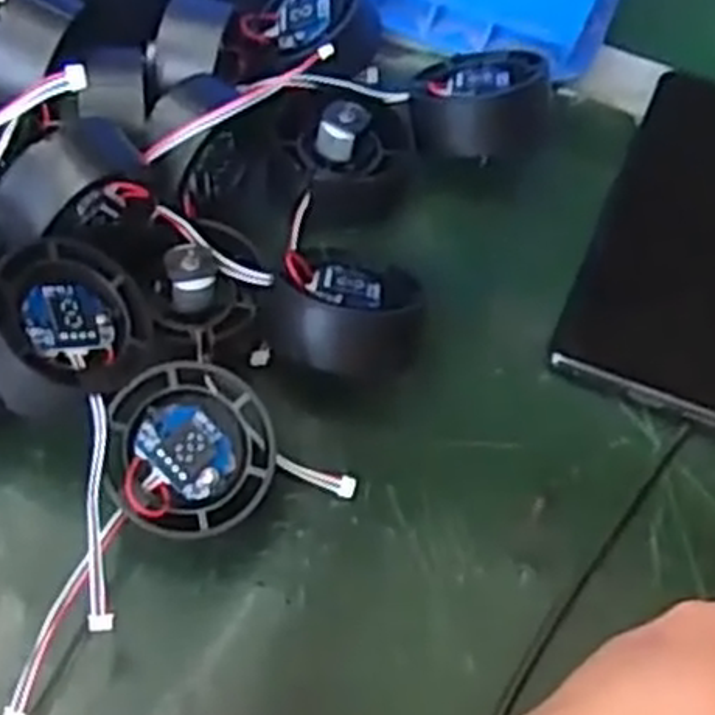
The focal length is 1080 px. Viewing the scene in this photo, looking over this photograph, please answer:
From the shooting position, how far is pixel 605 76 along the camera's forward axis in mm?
493

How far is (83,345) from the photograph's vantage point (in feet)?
1.062

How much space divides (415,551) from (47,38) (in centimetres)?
21.0

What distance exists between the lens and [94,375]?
31.8 cm

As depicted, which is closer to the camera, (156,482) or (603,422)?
(156,482)

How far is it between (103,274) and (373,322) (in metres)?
0.089

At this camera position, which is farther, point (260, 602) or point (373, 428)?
point (373, 428)

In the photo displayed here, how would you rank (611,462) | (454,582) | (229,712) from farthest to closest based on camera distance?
1. (611,462)
2. (454,582)
3. (229,712)

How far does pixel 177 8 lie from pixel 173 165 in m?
0.071

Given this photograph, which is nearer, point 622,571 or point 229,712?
point 229,712

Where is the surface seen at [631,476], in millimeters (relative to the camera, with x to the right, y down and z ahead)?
(93, 41, 377)

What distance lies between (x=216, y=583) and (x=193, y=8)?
0.214 metres

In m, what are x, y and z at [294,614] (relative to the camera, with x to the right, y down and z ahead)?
(-0.019, 0.079, 0.325)

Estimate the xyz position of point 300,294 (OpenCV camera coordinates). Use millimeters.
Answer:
(-19, -20, 354)

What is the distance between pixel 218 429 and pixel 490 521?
0.096 m

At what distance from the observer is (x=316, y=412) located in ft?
1.224

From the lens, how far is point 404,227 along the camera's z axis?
434 millimetres

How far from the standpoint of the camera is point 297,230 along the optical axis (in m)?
0.409

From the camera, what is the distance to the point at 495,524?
0.356 meters

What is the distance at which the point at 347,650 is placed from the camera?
320 millimetres

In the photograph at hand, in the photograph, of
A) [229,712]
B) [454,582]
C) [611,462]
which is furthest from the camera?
[611,462]

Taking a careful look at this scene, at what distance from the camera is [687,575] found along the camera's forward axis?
0.360 m

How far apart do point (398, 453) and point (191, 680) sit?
4.10 inches
